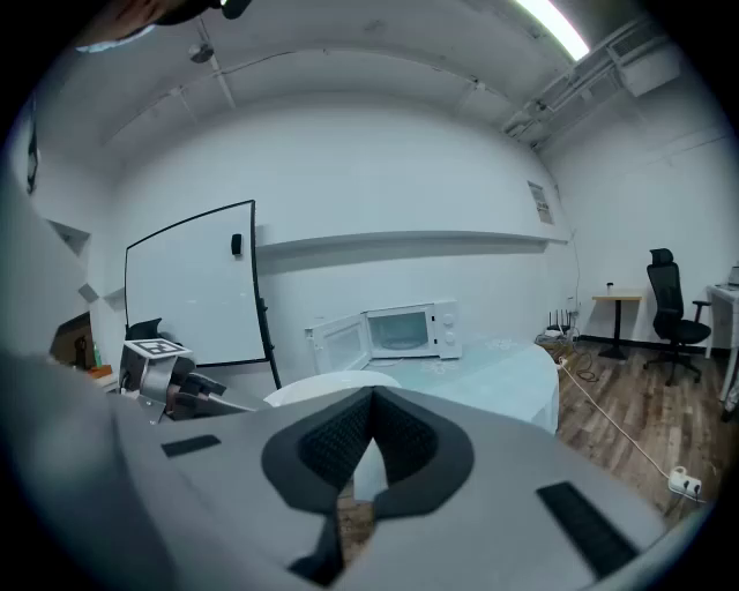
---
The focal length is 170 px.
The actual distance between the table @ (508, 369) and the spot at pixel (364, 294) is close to 947 mm.
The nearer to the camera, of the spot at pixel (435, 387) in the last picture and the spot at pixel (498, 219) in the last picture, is the spot at pixel (435, 387) in the last picture.
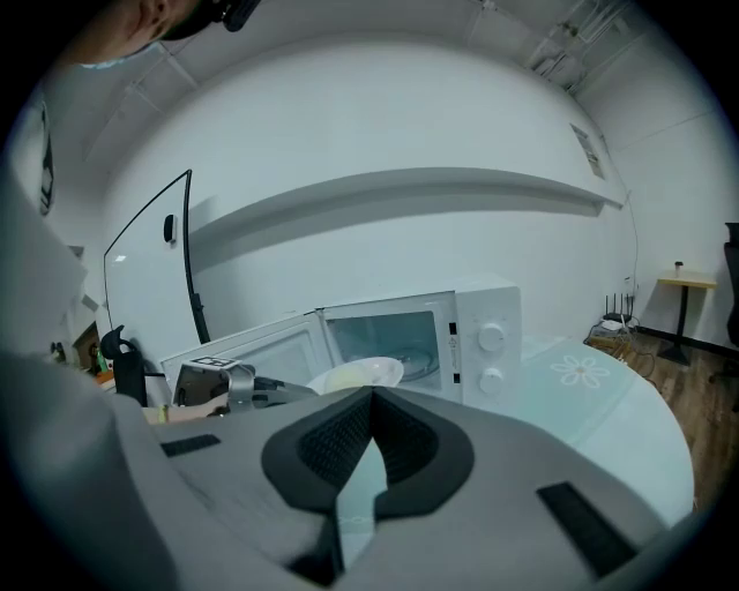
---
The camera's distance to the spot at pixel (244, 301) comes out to 789 mm.
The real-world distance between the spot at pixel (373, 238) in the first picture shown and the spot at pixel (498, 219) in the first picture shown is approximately 1190 mm.
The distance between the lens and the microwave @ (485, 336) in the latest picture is 236 mm.
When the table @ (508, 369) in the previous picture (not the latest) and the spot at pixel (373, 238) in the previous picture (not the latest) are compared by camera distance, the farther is the spot at pixel (373, 238) in the previous picture (not the latest).
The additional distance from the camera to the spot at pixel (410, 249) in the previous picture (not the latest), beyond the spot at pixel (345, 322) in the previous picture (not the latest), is 584 mm.
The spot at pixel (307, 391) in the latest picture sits 228 mm from the camera.
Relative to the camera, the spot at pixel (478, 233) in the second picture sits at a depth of 792 mm.
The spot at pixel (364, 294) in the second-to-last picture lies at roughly 1230 mm from the camera.
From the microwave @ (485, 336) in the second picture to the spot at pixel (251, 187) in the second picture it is 961 mm.
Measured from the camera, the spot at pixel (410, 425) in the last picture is 67 mm away.
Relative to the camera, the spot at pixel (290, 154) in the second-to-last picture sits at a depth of 1012 mm.
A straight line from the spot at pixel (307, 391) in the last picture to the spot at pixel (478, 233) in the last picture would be 977 mm long.
